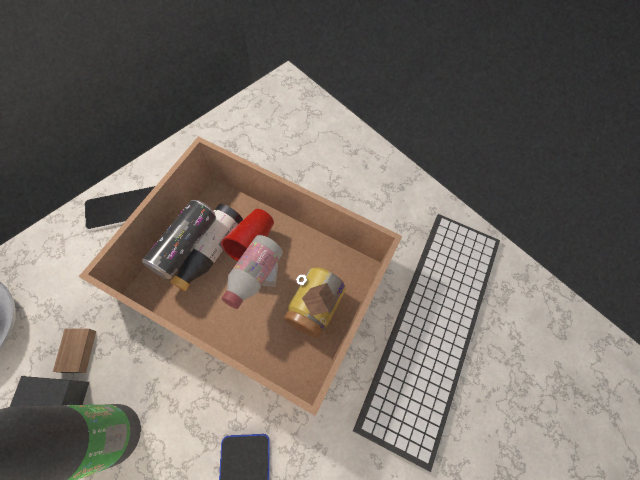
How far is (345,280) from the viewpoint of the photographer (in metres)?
0.687

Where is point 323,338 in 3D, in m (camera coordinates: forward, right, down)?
(0.643, 0.006, 0.172)

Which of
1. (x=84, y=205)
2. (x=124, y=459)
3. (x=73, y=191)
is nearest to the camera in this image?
(x=124, y=459)

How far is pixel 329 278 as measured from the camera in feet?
2.003

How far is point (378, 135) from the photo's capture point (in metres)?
0.830

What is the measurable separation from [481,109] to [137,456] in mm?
1981

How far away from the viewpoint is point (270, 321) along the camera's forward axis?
65.0cm

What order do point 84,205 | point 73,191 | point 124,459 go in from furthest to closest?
point 73,191
point 84,205
point 124,459

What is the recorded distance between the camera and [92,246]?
0.691 metres

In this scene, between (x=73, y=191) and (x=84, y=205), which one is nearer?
(x=84, y=205)

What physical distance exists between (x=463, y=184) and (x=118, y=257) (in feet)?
4.907

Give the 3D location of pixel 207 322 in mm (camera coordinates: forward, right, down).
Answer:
(643, -197, 145)

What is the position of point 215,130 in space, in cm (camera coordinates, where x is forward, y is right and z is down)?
(81.2, -23.1, -24.2)

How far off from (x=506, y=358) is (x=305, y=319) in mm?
367

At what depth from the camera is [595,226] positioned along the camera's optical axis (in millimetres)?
1632

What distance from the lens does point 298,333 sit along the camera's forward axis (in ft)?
2.113

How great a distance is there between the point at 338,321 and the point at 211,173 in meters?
0.387

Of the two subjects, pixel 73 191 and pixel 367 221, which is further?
pixel 73 191

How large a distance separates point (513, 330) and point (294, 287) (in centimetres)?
40.7

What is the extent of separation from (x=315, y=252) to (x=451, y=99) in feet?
5.107

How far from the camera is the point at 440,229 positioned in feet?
2.375

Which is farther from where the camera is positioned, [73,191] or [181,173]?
[73,191]

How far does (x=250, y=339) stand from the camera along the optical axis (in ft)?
2.086
